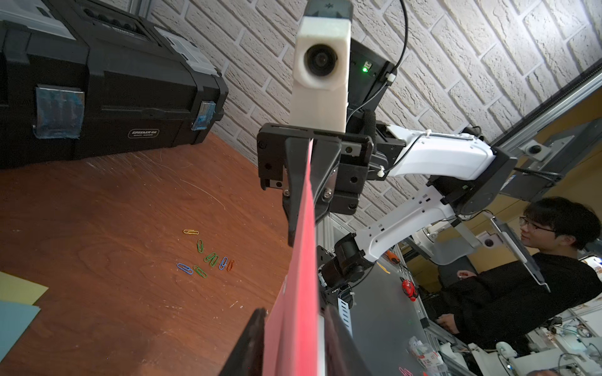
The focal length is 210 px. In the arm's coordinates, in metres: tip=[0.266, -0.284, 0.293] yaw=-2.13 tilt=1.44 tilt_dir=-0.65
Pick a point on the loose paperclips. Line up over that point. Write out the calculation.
Loose paperclips: at (210, 258)
Where the gripper would land: below the image
Offset right in the image ~ 0.000 m
Offset up in the image ~ 0.207 m
Image right, in the arm's axes = (cos(yaw), sin(yaw)) = (cos(-2.13), sin(-2.13)) = (-0.531, -0.848)
Image up, in the arm's axes = (-sin(yaw), cos(yaw)) = (0.848, -0.531)
Move = offset right * image right + offset up * image up = 0.000 * (-0.531, -0.848) + 0.207 * (0.848, -0.531) = (0.176, -0.110) m
Goal = tip + move = (0.266, -0.284) + (0.176, -0.110) = (0.442, -0.394) m
Length of the move = sqrt(0.176**2 + (-0.110)**2) = 0.208 m
Already lined up (within 0.02 m)? 0.208 >= 0.02, so no
